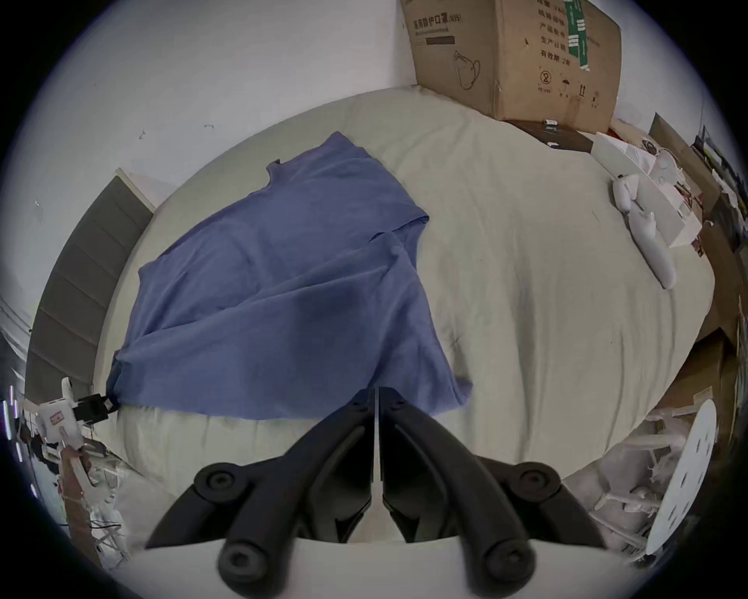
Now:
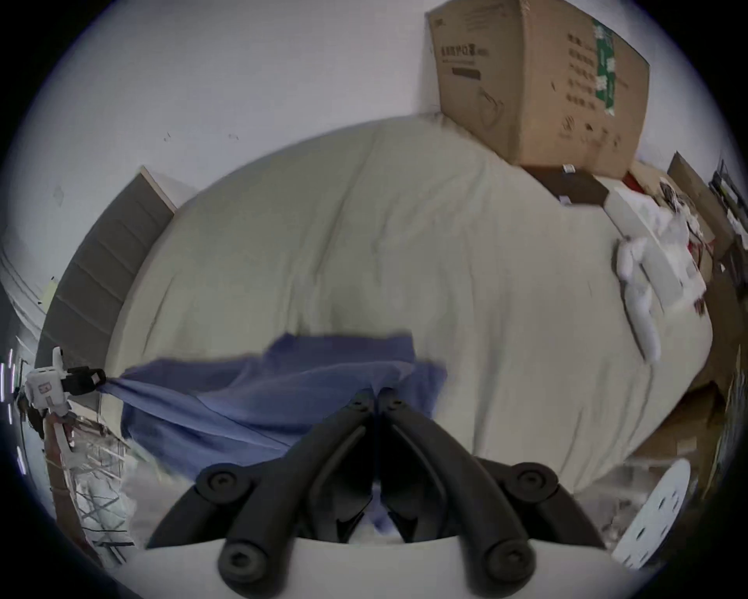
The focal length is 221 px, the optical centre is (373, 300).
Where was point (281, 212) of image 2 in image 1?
[264, 180]
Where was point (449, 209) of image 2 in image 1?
[441, 152]
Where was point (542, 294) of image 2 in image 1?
[552, 217]
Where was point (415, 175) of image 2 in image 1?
[400, 130]
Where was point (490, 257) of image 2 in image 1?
[492, 187]
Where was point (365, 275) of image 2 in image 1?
[362, 214]
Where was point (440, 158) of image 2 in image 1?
[423, 116]
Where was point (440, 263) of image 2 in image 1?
[442, 194]
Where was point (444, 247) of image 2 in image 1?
[442, 181]
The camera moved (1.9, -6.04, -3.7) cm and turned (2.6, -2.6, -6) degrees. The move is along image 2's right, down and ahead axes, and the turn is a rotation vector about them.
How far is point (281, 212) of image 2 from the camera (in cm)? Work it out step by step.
In image 1: (264, 180)
Lens distortion: too large to triangulate
Depth by eye ~ 44.4 cm
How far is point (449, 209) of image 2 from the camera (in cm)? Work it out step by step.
In image 1: (441, 152)
Lens distortion: too large to triangulate
Depth by eye ~ 33.8 cm
